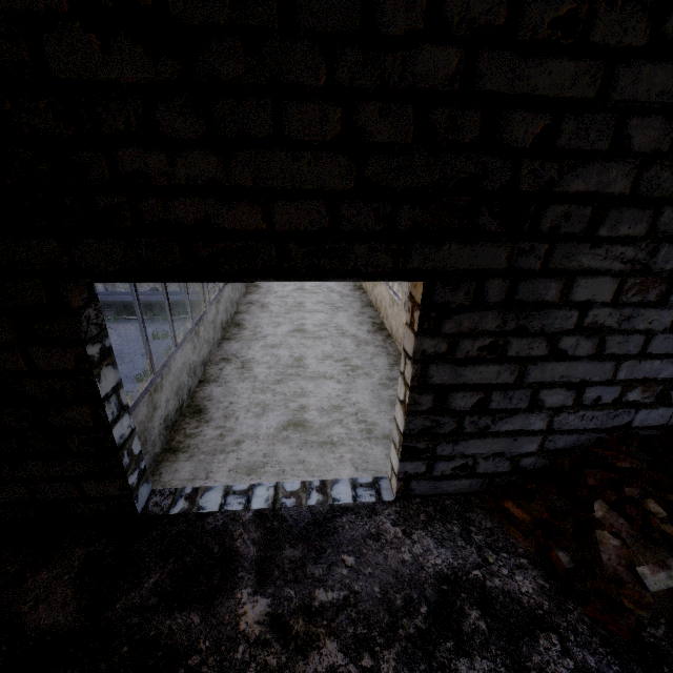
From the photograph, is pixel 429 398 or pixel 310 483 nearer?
pixel 429 398

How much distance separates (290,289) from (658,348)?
8145 mm

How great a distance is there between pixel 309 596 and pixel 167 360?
9.58ft

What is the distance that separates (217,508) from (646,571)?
3552mm

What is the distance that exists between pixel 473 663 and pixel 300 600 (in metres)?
1.22

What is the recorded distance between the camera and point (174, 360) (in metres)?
4.27

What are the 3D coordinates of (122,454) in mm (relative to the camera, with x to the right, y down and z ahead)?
(-1806, 998, 2840)

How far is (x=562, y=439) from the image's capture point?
3.18 m

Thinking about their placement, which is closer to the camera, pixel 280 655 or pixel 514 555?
pixel 280 655

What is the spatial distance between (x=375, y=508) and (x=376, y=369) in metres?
2.69

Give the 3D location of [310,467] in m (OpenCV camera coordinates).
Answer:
(-0.28, 1.44, 3.69)

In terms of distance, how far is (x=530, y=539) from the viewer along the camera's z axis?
9.63ft

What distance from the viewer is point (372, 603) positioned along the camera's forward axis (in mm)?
2500

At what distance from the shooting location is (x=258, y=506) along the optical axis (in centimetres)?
322

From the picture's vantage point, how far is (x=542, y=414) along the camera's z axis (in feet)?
9.95

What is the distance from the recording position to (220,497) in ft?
10.8

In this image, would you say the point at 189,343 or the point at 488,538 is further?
the point at 189,343

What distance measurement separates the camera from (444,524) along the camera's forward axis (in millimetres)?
3096

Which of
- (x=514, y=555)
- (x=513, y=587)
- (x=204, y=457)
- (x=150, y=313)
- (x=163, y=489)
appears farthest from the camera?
(x=150, y=313)

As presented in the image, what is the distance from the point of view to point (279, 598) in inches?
98.9

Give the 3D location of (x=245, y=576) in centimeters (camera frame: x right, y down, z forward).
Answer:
(-72, 189, 265)

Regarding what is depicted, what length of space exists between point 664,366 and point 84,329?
184 inches

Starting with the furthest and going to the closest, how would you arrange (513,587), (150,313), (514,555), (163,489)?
(150,313)
(163,489)
(514,555)
(513,587)
